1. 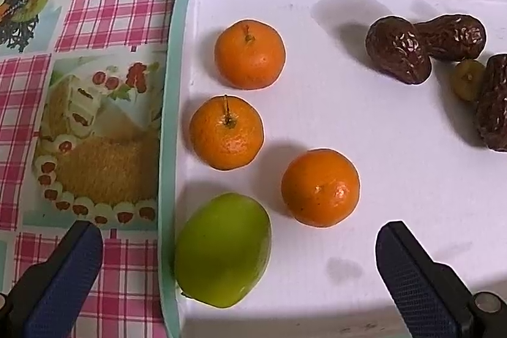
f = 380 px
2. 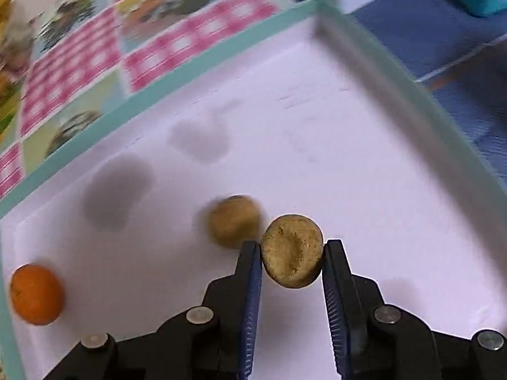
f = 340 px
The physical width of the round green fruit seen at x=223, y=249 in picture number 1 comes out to 0.038 meters.
